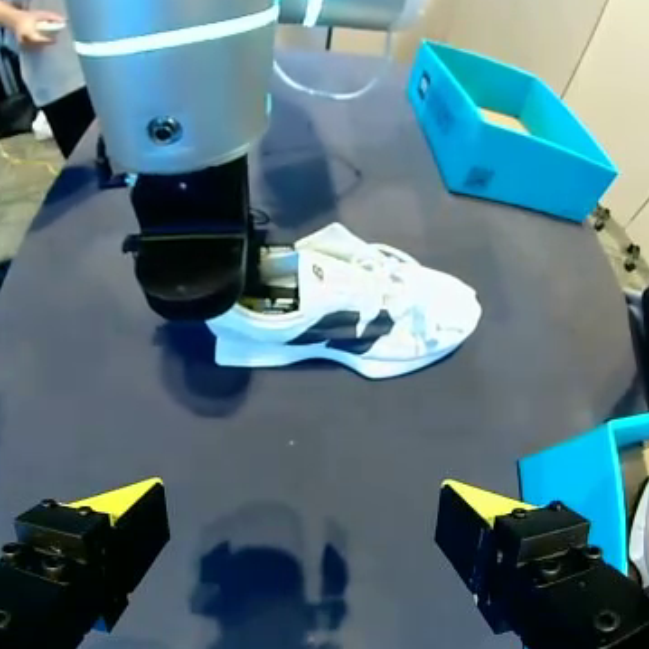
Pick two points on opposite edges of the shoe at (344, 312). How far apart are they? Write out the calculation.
Actual size ≈ 12.6 cm
Endpoints: (340, 363), (351, 233)
Apparent size = √((351 - 340)² + (363 - 233)²) = 130 px
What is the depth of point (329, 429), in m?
0.359
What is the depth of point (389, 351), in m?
0.367
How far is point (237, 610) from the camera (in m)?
0.276
